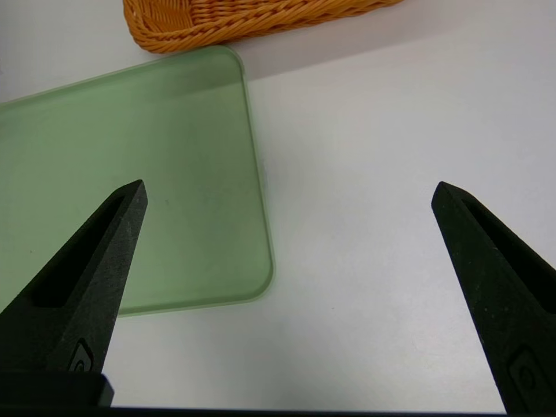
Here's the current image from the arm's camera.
1. Check whether the spot at pixel <98, 293> lies at a greater depth than the spot at pixel <230, 142>. Return a boolean.
false
2. Depth difference? the spot at pixel <264, 341> vs. the spot at pixel <474, 218>. Report lengths in m. Roughly is fine.
approx. 0.28 m
3. Could you estimate how far the spot at pixel <101, 180> is from the camera in m? Roughly is fine.
approx. 0.42 m
